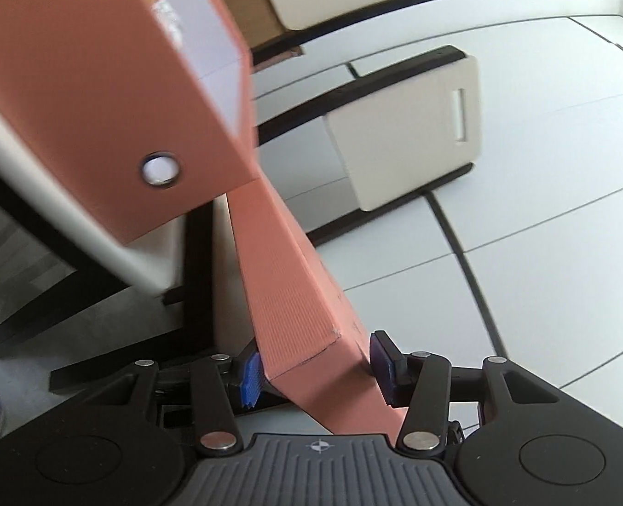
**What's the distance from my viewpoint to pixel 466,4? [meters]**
Around 1.125 meters.

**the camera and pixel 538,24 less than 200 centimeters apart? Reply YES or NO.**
YES.

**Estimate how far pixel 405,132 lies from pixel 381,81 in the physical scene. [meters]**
Around 0.136 meters.

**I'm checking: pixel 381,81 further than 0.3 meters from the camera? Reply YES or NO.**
YES.

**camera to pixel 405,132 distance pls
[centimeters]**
Around 64.1 centimeters.

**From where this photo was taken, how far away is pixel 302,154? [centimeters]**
Around 108.8 centimeters.

